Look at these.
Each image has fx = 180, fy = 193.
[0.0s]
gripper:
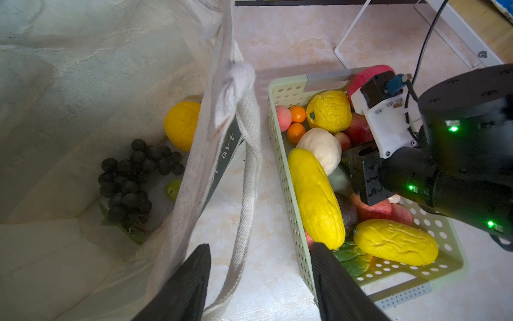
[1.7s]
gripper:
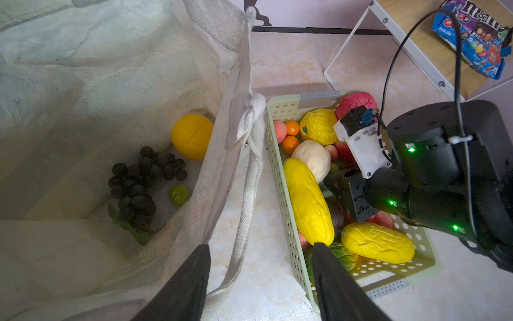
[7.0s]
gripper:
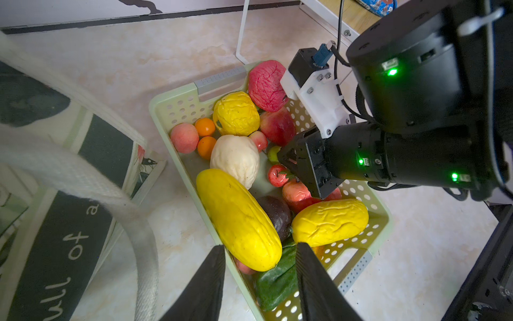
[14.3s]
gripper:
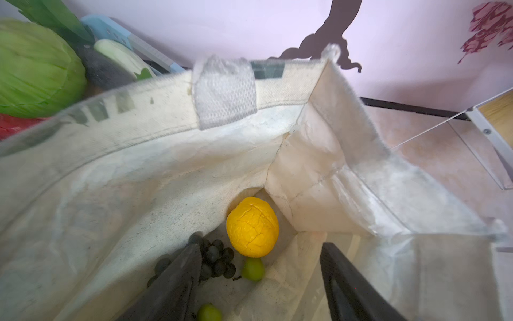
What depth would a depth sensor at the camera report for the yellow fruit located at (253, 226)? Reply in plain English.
Roughly 22.6 centimeters from the viewpoint.
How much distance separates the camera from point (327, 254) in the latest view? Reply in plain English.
Depth: 8.8 centimeters.
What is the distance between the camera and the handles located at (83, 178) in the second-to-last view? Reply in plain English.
I'd say 9.1 centimeters.
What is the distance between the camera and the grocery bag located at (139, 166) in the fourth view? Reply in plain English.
About 10.9 centimeters.
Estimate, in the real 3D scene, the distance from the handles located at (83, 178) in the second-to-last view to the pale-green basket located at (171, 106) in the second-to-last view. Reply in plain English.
Best guess: 16.2 centimeters.
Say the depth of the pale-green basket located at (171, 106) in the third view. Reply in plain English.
Close to 23.5 centimeters.
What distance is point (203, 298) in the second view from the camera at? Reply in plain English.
Point (203, 298) in the second view sits about 8.6 centimeters away.
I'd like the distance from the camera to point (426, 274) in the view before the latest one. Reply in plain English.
The camera is 31.9 centimeters from point (426, 274) in the view before the latest one.
